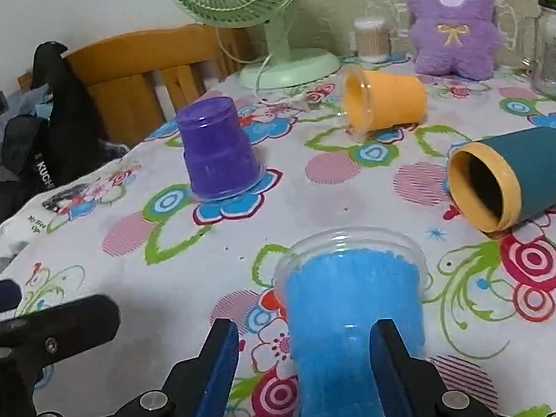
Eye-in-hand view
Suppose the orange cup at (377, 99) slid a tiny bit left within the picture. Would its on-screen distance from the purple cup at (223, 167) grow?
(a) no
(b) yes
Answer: a
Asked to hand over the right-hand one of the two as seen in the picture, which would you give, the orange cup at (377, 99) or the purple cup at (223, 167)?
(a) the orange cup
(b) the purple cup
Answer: a
